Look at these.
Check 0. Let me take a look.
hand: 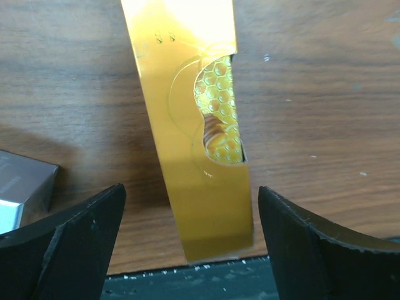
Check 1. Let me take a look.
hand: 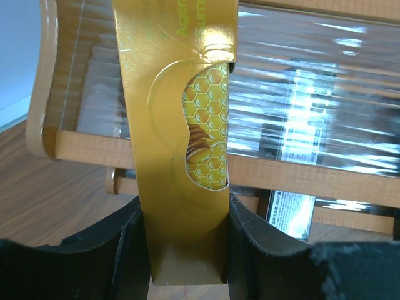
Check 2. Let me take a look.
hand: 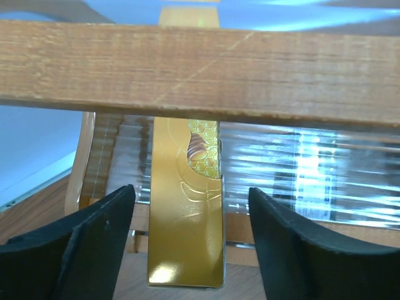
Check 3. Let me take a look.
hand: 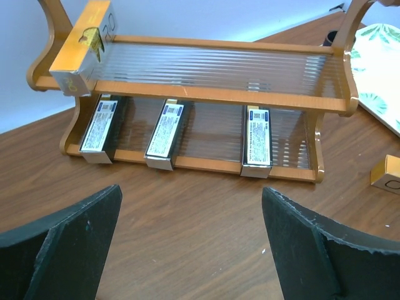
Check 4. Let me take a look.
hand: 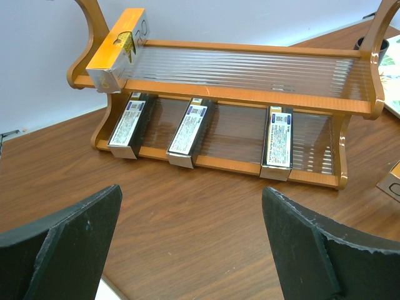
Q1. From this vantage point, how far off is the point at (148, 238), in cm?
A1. 41.0

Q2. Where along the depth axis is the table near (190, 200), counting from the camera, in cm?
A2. 44.4

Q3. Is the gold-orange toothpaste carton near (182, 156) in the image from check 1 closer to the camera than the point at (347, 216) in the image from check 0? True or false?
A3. True

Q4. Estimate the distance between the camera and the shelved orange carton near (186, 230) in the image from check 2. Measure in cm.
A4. 12.6

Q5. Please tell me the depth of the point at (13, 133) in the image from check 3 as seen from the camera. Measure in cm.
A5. 53.1

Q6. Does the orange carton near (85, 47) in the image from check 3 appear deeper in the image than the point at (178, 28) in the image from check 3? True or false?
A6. False

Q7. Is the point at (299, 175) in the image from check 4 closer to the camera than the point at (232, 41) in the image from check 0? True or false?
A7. False

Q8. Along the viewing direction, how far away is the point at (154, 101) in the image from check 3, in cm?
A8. 55.3

